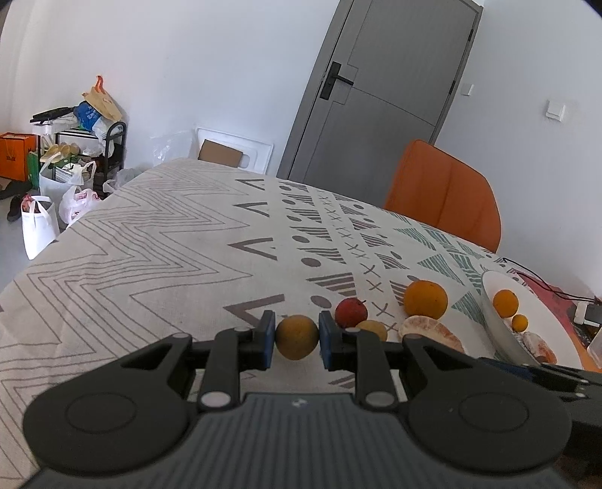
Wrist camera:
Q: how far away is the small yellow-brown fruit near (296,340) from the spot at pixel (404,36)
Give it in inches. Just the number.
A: 70.9
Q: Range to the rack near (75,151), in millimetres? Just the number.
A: 1181
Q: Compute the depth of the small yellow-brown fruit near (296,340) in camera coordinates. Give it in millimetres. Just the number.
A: 127
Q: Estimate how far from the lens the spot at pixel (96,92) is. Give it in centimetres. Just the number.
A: 111.2
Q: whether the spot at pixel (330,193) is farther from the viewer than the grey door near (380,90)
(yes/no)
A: no
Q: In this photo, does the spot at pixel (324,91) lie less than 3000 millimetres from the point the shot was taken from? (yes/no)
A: yes
